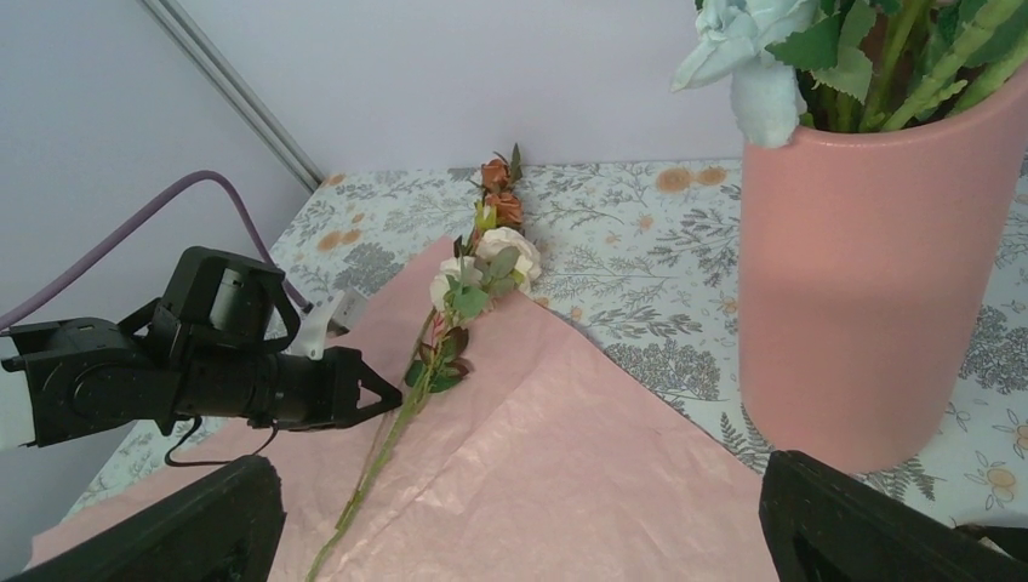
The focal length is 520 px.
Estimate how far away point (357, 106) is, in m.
0.735
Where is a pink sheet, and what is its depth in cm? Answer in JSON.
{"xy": [550, 479], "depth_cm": 42.7}
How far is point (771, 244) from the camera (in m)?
0.230
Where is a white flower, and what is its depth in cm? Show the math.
Pixel: (740, 24)
Endpoints: (683, 62), (794, 74)
Size in pixels = √((794 − 683)² + (74 − 62)²) = 112 px
Physical size ≈ 3.5 cm
Depth = focal length × physical size ÷ size in pixels = 520 × 3.5 ÷ 112 = 16.2 cm
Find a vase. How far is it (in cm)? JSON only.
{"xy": [875, 209], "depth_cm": 18.6}
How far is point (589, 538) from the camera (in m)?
0.388
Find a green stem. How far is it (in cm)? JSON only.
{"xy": [954, 55], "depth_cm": 14.2}
